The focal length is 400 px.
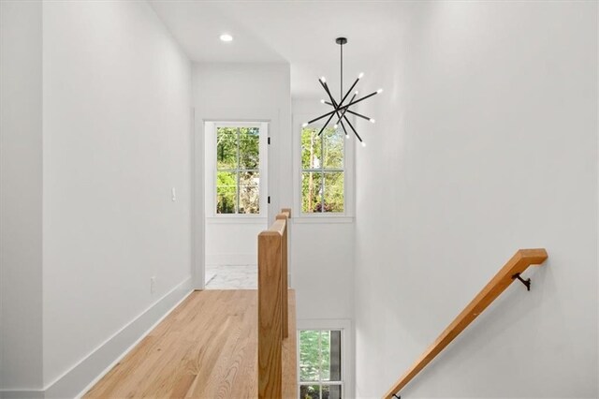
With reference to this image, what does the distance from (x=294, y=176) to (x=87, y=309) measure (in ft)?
15.1

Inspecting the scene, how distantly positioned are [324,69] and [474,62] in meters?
2.96

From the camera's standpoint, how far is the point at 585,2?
4.59ft

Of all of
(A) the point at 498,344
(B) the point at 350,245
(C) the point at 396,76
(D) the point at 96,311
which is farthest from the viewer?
(B) the point at 350,245

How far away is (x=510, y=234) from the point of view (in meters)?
1.91

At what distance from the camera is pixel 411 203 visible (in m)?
3.55

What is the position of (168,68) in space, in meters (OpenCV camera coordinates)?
(-1.23, -1.22, 3.79)

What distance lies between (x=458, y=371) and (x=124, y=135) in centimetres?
266

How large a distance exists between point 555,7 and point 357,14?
2.20m

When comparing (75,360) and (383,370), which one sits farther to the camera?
(383,370)

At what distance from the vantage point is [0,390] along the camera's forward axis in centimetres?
186

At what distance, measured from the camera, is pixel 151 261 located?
3268 millimetres

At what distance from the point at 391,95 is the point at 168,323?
3.08 m

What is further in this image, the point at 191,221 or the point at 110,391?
the point at 191,221

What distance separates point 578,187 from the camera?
143 cm

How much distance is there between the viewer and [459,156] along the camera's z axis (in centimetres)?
251

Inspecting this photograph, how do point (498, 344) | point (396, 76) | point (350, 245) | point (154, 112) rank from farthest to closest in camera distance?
point (350, 245), point (396, 76), point (154, 112), point (498, 344)

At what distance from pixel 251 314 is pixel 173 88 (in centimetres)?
229

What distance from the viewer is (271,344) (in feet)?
4.47

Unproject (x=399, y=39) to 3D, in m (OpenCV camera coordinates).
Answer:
(0.97, -1.55, 3.92)

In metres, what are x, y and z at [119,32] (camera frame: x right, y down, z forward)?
(-1.21, -1.12, 2.71)

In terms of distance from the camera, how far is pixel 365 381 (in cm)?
566

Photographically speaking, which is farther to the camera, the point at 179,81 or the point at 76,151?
the point at 179,81
